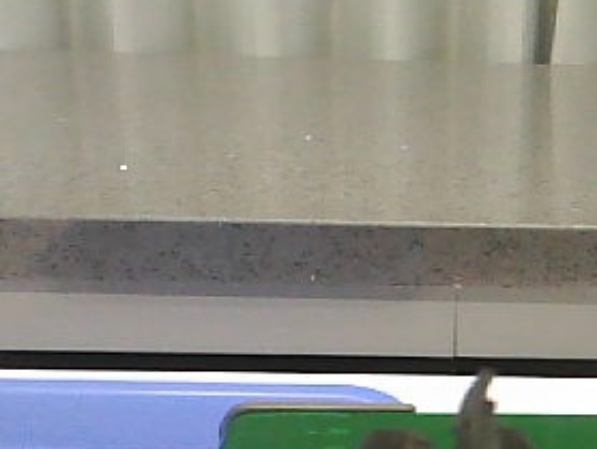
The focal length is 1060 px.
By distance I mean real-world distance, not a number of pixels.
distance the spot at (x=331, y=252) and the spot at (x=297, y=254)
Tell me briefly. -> I'd say 20 millimetres.
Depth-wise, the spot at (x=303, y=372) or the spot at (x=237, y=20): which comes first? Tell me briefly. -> The spot at (x=303, y=372), I think.
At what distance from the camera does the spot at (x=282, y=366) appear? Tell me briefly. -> Around 640 millimetres.
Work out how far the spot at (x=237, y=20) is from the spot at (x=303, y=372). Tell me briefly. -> 543 millimetres
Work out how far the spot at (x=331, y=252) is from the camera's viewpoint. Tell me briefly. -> It's 603 millimetres away.
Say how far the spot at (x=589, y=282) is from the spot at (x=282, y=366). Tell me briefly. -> 190 millimetres
